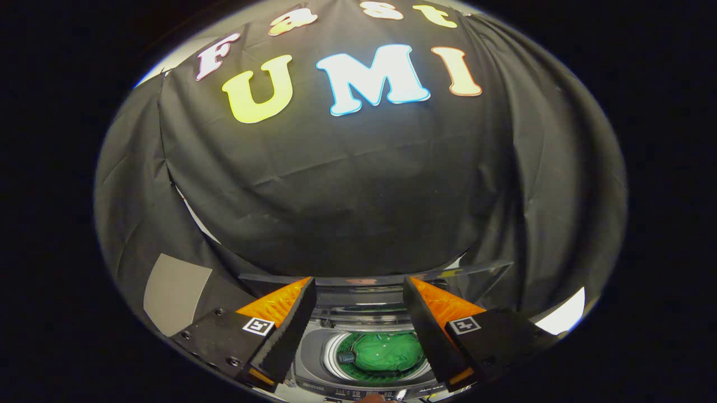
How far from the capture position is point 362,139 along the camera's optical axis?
617 millimetres

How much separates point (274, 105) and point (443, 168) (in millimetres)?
726

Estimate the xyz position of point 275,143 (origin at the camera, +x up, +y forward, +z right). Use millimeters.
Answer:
(291, 612, -339)

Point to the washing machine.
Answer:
(313, 358)

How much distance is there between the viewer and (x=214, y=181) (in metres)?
0.642

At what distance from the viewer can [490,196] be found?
0.771 m

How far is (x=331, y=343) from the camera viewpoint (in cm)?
32.5

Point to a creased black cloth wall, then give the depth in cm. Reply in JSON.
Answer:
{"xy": [358, 184], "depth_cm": 71.6}

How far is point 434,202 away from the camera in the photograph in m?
0.774

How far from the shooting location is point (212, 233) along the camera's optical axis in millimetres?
759

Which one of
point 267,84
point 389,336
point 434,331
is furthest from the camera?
point 267,84

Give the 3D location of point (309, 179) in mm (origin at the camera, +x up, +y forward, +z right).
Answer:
(135, 699, -212)

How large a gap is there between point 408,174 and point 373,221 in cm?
28.2

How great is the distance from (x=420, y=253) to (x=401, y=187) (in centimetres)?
45.4

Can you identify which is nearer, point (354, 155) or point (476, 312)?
point (476, 312)

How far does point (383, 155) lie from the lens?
651mm

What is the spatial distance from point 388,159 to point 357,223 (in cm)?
34.4

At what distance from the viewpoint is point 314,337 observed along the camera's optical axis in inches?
11.99

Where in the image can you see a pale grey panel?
(175, 291)

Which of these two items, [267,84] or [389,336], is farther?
[267,84]
